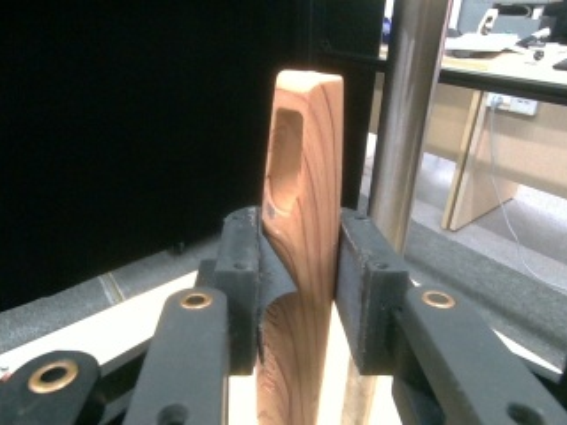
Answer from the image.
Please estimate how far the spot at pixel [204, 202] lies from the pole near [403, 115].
125 centimeters.

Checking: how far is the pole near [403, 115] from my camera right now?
14 centimeters.

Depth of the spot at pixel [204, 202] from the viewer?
135 centimeters.

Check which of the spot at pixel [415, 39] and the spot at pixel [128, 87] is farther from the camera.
The spot at pixel [128, 87].

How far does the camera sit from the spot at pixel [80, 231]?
112 centimeters.

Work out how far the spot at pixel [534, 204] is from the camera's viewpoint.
197 centimeters.

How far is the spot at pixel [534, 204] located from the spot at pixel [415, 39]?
219 centimeters.

